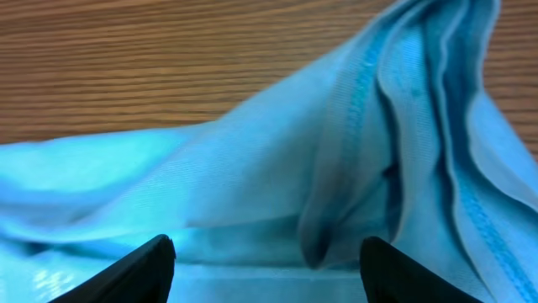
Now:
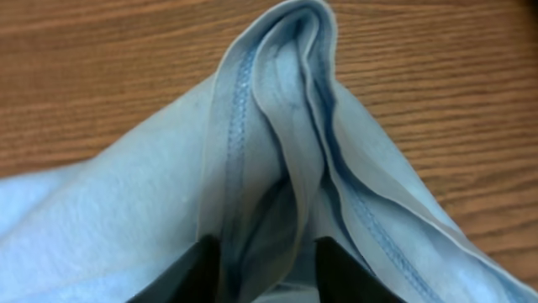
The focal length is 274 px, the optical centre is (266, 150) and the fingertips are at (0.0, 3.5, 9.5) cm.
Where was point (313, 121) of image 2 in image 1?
[437, 110]
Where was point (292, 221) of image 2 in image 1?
[396, 206]
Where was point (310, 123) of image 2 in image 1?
[431, 111]
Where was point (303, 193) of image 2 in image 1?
[412, 180]
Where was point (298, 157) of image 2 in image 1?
[412, 144]
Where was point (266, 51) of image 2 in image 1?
[399, 33]
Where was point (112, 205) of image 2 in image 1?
[231, 166]
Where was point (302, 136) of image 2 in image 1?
[419, 124]
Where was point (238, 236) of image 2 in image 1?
[343, 206]
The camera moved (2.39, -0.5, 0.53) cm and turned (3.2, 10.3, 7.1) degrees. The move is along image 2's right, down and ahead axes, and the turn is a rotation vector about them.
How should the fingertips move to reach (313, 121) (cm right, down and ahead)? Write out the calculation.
In image 1: (437, 110)
Lens distortion: small
Corrected for the turn = (437, 110) rotated by (-3.2, -10.3, -7.1) degrees = (369, 112)
Shift in x = 369 − 313 = 56 px
Pixels from centre = 369 − 266 = 103 px
Depth = (focal length × move right − pixels from centre × move ahead) ÷ shift = (274 × 2.39 − 103 × 0.53) ÷ 56 = (654.86 − 54.59) ÷ 56 = 600.27 ÷ 56 = 10.7 cm
Right of the camera = (x − centre x) × depth ÷ focal length = (313 − 266) × 10.7 ÷ 274 = 1.8 cm
Down from the camera = (y − centre y) × depth ÷ focal length = (121 − 150) × 10.7 ÷ 274 = -1.1 cm
Offset = (right, down, depth) − fingertips = (1.8, -1.1, 10.7) − (0.0, 3.5, 9.5) = (1.8, -4.6, 1.2) cm
If I closed now, would that point be between the fingertips? no
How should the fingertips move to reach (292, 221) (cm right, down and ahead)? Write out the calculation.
In image 1: (396, 206)
Lens distortion: small
Corrected for the turn = (396, 206) rotated by (-3.2, -10.3, -7.1) degrees = (347, 205)
Shift in x = 347 − 292 = 55 px
Pixels from centre = 347 − 266 = 81 px
Depth = (focal length × move right − pixels from centre × move ahead) ÷ shift = (274 × 2.39 − 81 × 0.53) ÷ 55 = (654.86 − 42.93) ÷ 55 = 611.93 ÷ 55 = 11.1 cm
Right of the camera = (x − centre x) × depth ÷ focal length = (292 − 266) × 11.1 ÷ 274 = 1.1 cm
Down from the camera = (y − centre y) × depth ÷ focal length = (221 − 150) × 11.1 ÷ 274 = 2.9 cm
Offset = (right, down, depth) − fingertips = (1.1, 2.9, 11.1) − (0.0, 3.5, 9.5) = (1.1, -0.6, 1.6) cm
If I closed now, would that point be between the fingertips? no
